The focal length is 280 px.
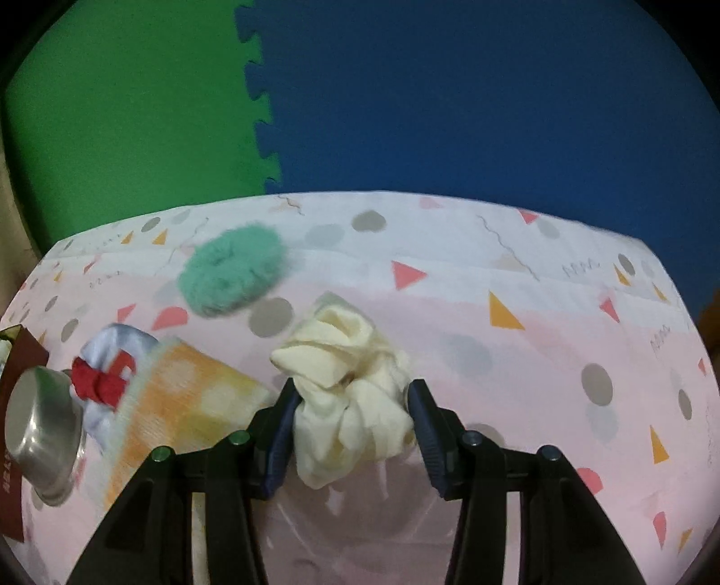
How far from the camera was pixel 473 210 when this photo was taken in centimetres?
24.7

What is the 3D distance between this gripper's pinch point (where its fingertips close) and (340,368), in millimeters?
34

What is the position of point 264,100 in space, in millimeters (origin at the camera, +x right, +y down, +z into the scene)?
(-95, -223, 218)

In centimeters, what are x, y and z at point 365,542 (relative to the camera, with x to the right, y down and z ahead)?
(0.5, 10.0, 8.8)

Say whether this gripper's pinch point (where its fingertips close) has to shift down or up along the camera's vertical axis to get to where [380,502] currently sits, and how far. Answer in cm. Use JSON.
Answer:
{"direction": "down", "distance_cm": 4.9}

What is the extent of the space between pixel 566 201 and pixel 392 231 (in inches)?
8.93

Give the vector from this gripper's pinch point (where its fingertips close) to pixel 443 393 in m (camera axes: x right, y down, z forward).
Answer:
(0.046, 0.007, 0.005)

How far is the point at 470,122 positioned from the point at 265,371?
0.28 m

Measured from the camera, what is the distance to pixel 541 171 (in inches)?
8.72

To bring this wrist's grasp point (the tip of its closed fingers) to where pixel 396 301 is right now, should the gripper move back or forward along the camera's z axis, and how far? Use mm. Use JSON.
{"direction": "forward", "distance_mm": 48}

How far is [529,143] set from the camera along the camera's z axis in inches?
8.04

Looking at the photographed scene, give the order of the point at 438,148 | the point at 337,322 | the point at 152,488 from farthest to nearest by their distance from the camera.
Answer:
the point at 438,148
the point at 337,322
the point at 152,488

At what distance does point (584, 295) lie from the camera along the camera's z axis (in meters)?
0.17

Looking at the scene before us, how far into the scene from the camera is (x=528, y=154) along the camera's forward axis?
0.21 m

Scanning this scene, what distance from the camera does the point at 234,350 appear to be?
0.519 ft

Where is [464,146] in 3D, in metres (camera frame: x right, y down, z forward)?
(0.111, -0.165, 0.227)

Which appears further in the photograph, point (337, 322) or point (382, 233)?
point (382, 233)

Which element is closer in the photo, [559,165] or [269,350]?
[269,350]

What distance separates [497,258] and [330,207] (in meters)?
0.16

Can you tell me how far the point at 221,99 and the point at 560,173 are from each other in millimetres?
387

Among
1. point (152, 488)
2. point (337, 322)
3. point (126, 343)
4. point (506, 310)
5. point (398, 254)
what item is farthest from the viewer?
point (398, 254)

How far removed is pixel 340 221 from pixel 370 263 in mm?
63

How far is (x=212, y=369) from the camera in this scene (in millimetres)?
104

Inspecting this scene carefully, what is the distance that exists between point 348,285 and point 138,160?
366 mm

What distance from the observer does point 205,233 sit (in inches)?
9.78

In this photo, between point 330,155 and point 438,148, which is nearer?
point 438,148

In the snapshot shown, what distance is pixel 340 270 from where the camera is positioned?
0.653ft
